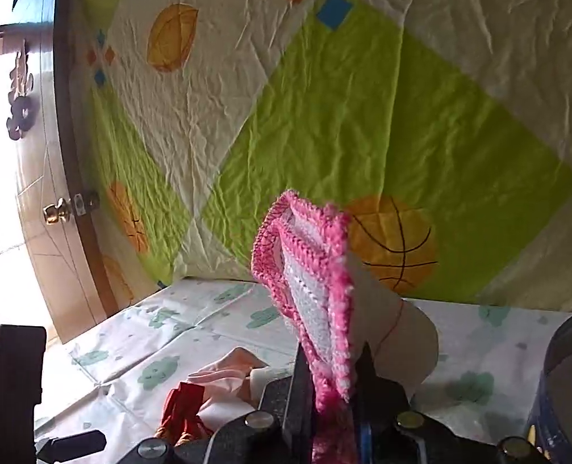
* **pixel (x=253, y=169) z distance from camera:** 19.1 in
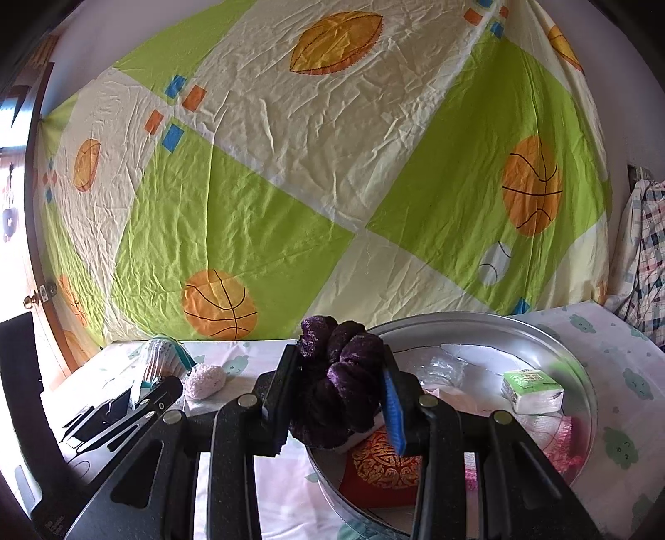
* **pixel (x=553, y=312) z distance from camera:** 13.1 in
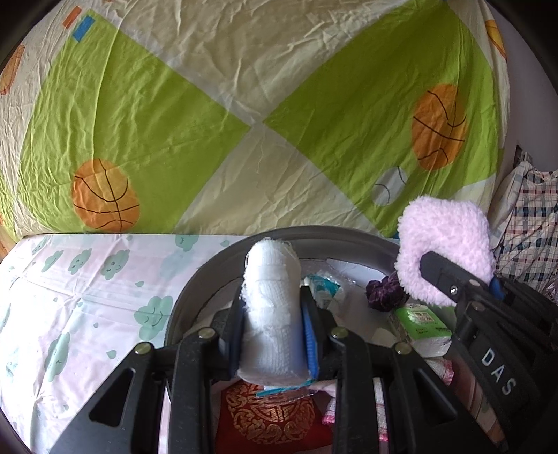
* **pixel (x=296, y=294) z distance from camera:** 4.1 in
